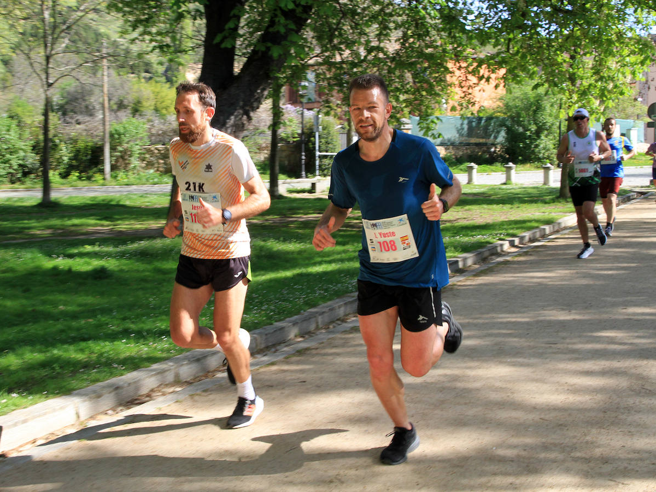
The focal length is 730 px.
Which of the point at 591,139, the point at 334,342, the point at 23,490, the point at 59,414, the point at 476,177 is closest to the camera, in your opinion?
the point at 23,490

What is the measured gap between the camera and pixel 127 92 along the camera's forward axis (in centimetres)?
4022

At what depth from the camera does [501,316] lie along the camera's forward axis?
23.2ft

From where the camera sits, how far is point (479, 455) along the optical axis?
149 inches

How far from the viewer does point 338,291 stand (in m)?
8.03

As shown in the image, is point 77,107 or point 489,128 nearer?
point 77,107

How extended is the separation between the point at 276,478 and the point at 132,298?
4.66 meters

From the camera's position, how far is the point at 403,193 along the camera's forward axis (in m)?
3.71

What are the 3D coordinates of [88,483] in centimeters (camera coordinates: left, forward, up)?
(118, 360, -117)

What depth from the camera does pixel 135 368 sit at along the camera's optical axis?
208 inches

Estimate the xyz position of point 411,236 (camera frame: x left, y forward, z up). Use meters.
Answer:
(-0.42, 3.72, 0.05)

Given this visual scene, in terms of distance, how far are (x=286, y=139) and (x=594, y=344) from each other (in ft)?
60.8

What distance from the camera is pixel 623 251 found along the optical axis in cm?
1081

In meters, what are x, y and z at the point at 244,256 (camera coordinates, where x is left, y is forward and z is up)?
(0.50, 4.39, -0.06)

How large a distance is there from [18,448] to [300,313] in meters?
3.29

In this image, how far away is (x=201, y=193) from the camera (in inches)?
171

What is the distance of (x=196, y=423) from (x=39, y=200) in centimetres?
1971

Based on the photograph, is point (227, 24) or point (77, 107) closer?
point (227, 24)

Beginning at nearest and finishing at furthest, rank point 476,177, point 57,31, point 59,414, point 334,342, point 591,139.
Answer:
point 59,414 < point 334,342 < point 591,139 < point 57,31 < point 476,177

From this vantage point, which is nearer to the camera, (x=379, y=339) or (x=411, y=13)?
(x=379, y=339)

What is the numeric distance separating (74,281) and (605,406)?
6.19 m

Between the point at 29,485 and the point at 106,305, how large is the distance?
3.95 meters

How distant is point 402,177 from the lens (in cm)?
369
